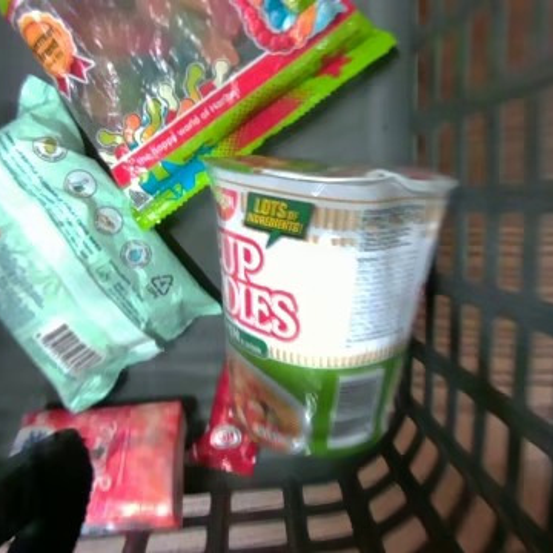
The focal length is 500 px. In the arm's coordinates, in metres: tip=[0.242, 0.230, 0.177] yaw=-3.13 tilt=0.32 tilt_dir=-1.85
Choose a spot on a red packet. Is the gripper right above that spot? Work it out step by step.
Red packet: pixel (134, 432)
Spot straight below the gripper: (305, 343)
Gap right in the image ≈ -0.075 m
Gap up in the image ≈ -0.055 m
Image right, in the arm's axes = (cos(yaw), sin(yaw)) = (cos(-3.13), sin(-3.13)) = (-1.000, -0.012)
Image up, in the arm's axes = (-sin(yaw), cos(yaw)) = (0.012, -1.000)
Move = gap right × image right + gap up × image up = -0.075 × (-1.000, -0.012) + (-0.055) × (0.012, -1.000) = (0.074, 0.056) m
Goal = tip + move = (0.242, 0.230) + (0.074, 0.056) = (0.316, 0.286) m
Length of the move = √(0.074² + 0.056²) = 0.093 m
Lined up (within 0.02 m)? 0.093 ≥ 0.02, so no
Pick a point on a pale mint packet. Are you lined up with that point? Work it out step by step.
Pale mint packet: pixel (92, 294)
Spot straight below the gripper: (305, 343)
Gap right in the image ≈ -0.088 m
Gap up in the image ≈ 0.009 m
Image right, in the arm's axes = (cos(yaw), sin(yaw)) = (cos(-3.13), sin(-3.13)) = (-1.000, -0.012)
Image up, in the arm's axes = (-sin(yaw), cos(yaw)) = (0.012, -1.000)
Move = gap right × image right + gap up × image up = -0.088 × (-1.000, -0.012) + 0.009 × (0.012, -1.000) = (0.088, -0.008) m
Goal = tip + move = (0.242, 0.230) + (0.088, -0.008) = (0.330, 0.222) m
Length of the move = √(0.088² + (-0.008)²) = 0.088 m
Lined up (within 0.02 m)? 0.088 ≥ 0.02, so no
